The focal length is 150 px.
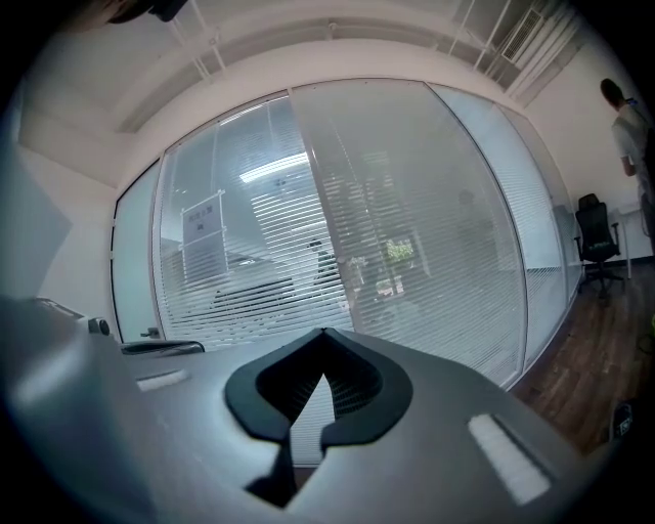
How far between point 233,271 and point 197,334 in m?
0.377

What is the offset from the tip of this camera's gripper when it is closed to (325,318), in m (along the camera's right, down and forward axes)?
(0.001, 0.154, 0.406)

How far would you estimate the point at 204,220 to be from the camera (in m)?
0.574

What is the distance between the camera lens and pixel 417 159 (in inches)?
20.60

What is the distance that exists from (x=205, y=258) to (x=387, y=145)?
2.970 ft

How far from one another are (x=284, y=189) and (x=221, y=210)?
0.961 feet

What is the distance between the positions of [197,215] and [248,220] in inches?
11.95

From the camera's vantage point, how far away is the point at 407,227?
508mm

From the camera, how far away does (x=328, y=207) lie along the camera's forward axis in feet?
1.764

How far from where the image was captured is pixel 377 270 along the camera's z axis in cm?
50.7

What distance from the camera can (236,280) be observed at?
1.772 feet

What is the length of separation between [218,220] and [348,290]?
600 millimetres

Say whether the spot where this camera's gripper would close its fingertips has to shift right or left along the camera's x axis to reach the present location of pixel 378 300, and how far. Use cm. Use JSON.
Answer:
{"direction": "right", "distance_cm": 17.7}

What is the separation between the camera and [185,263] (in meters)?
0.567

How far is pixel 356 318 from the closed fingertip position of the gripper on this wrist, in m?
0.434

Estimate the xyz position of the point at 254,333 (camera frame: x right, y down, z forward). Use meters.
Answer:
(-0.278, 0.281, 0.519)

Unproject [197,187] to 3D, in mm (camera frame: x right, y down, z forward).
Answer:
(-661, -361, 600)

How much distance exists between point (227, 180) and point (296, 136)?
36.7 cm

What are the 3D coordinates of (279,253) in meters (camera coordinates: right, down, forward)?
(-0.173, -0.021, 0.543)

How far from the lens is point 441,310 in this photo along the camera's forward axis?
1.555ft

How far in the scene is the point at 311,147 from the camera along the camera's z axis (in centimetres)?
56.4

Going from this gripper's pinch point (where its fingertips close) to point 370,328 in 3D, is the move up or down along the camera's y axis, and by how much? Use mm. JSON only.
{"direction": "down", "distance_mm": 183}
